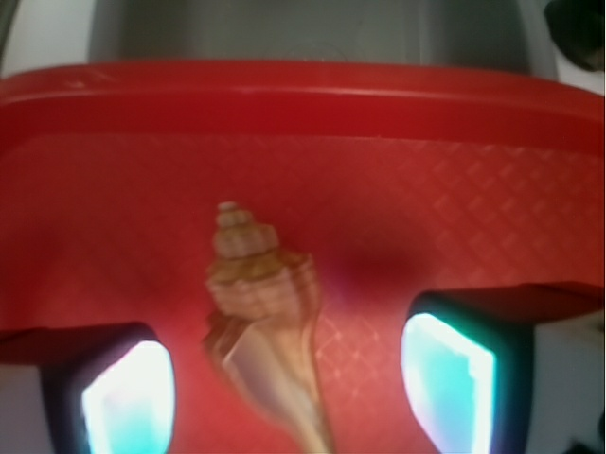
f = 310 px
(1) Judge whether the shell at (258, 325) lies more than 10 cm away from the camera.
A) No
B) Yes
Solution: A
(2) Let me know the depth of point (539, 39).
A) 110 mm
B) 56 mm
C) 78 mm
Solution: A
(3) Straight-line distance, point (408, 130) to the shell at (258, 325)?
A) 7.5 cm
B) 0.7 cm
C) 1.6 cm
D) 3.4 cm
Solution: A
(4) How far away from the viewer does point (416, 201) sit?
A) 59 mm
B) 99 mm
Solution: B
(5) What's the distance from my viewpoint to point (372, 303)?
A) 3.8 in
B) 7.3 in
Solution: A
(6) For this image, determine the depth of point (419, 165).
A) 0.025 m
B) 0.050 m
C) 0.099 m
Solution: C
